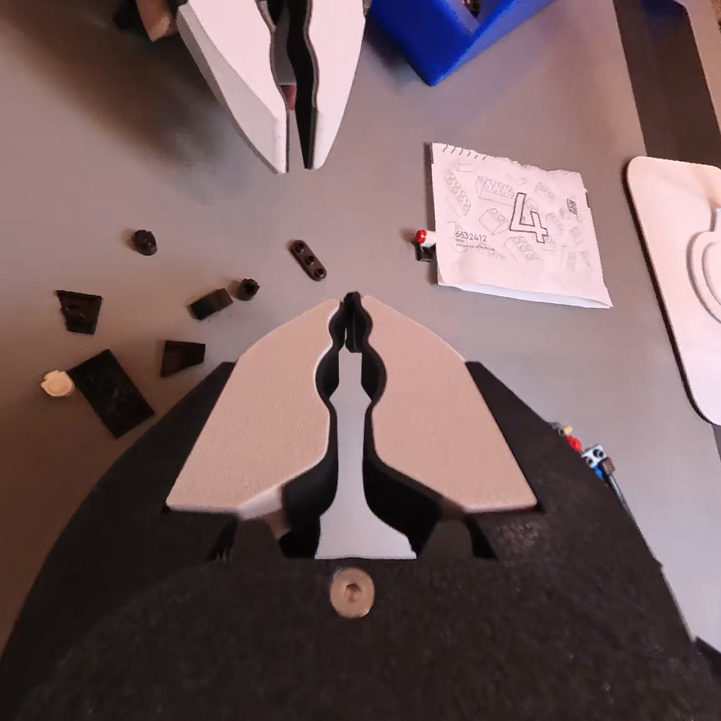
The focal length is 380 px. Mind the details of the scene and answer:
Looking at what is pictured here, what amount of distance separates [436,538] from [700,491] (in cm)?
32.4

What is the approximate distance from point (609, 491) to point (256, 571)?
60mm

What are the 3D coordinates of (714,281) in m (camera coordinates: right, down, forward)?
(0.292, -0.068, 0.314)

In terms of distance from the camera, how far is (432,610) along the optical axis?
51mm

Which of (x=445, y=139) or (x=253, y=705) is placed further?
(x=445, y=139)

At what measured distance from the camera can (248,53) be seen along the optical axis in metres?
0.114

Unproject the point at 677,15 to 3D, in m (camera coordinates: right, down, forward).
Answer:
(0.351, -0.385, 0.391)

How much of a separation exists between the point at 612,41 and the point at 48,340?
0.501m

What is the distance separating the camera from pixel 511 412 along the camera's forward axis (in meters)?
0.084

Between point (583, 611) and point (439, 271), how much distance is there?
0.185 meters

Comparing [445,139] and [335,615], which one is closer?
[335,615]

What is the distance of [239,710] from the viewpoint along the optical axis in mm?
44

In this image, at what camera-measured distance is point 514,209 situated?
0.805 ft

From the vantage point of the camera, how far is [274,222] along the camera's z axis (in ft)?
0.614

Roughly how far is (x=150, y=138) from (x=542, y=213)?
0.784 feet

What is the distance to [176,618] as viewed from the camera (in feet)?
0.164

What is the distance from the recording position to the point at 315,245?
19.4 cm

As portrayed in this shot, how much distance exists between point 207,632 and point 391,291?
17.9 cm

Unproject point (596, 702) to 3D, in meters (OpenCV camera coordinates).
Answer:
(0.025, 0.036, 0.045)

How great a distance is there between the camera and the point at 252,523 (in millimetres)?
63
